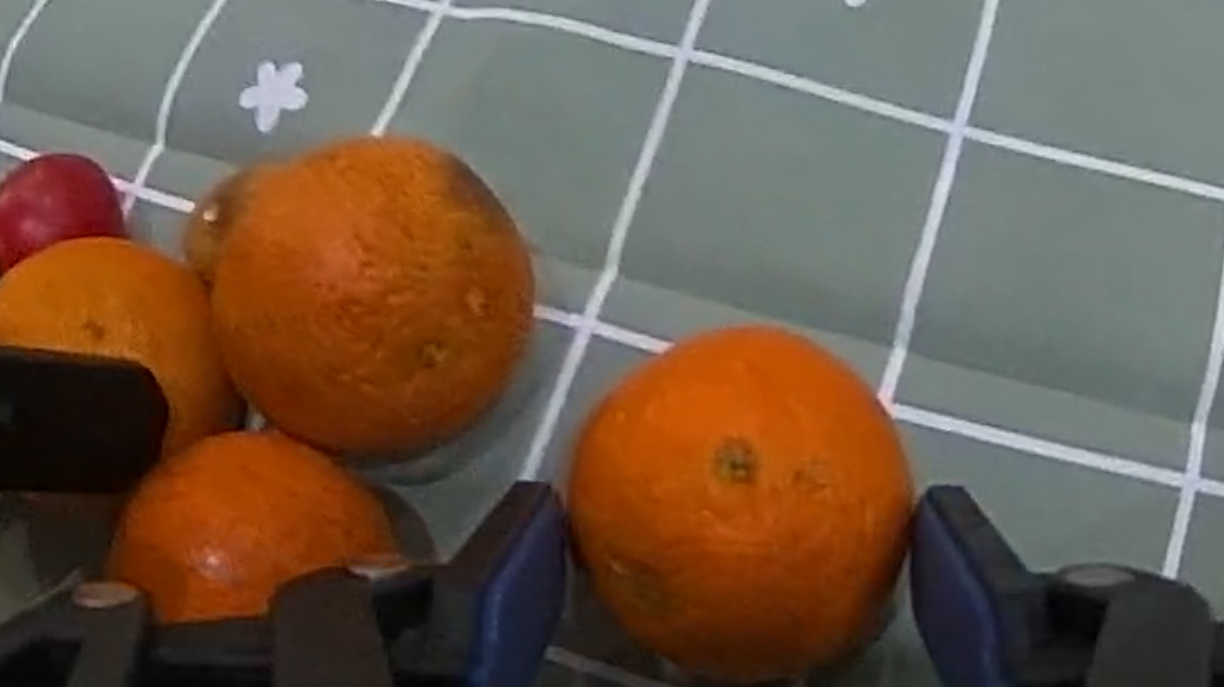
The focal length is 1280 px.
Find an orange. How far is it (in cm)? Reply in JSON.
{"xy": [737, 491], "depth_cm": 14.7}
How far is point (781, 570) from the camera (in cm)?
14.6
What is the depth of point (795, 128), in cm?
20.8
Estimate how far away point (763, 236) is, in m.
0.20
